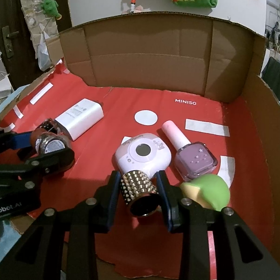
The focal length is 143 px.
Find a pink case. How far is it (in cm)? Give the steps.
Location: (143, 154)
Opposite edges: (131, 138), (154, 175)
Apparent size = √((154 - 131)² + (175 - 138)²) = 44 px
True size ≈ 4.1 cm
Distance = focal length · true size / apparent size = 143 · 4.1 / 44 = 13.3 cm
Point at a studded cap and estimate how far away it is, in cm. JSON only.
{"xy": [139, 192], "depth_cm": 8.9}
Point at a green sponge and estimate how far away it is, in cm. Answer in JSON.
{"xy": [210, 193], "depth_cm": 8.6}
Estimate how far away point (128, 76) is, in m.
0.239
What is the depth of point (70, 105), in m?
0.236
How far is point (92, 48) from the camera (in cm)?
21.3
